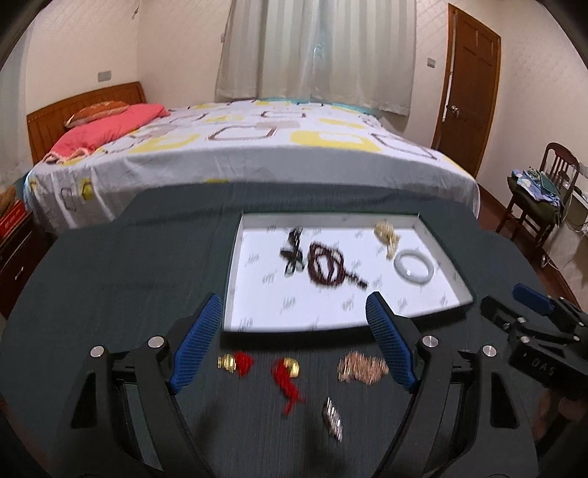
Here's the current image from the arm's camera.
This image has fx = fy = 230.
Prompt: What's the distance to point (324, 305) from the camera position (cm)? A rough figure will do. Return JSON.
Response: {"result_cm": 27}

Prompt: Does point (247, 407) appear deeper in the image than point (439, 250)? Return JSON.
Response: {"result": false}

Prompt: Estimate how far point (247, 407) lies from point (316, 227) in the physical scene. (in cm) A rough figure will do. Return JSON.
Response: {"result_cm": 30}

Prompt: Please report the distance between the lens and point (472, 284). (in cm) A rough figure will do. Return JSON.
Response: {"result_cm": 30}

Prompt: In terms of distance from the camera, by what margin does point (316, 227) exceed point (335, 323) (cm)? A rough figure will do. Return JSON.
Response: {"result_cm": 14}

